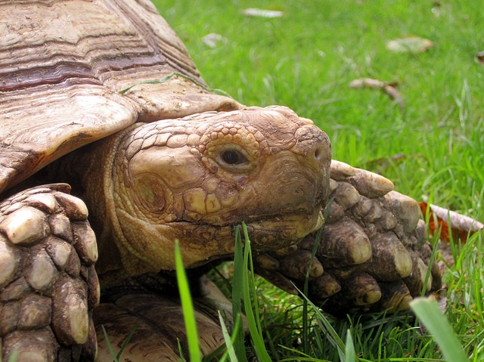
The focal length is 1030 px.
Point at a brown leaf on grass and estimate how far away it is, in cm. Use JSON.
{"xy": [451, 218], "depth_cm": 57.2}
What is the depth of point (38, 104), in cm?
44.0
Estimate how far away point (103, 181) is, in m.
0.441
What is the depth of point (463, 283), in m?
0.504
